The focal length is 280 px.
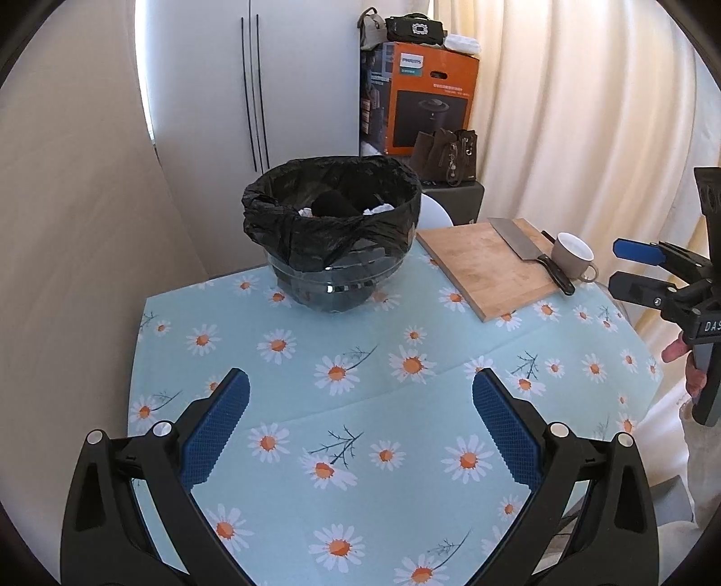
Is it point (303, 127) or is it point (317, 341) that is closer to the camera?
point (317, 341)

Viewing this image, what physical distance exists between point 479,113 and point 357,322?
1185mm

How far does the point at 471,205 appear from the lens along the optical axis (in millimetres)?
1135

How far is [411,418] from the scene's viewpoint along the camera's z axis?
12.52 inches

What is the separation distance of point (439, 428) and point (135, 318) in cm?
58.1

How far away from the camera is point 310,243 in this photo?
12.09 inches

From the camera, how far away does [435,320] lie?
0.43 m

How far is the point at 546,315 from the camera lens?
0.44 meters

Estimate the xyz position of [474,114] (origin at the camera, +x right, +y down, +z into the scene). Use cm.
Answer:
(54.1, -84.0, 102.8)

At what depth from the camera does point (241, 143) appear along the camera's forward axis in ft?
3.47

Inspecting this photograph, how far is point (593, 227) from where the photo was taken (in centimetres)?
66.6

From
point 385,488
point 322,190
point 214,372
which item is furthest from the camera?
point 322,190

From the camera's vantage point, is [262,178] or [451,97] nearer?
[262,178]

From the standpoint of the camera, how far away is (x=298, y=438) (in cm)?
29.6

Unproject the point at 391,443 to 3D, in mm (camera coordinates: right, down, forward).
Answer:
(38, 179, 295)

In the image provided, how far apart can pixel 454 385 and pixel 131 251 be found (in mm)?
678

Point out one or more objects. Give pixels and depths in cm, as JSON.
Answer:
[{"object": "black bag", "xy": [331, 235], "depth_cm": 29.8}, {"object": "daisy tablecloth", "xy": [361, 405], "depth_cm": 33.1}]

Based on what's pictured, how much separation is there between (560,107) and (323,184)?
0.89 metres
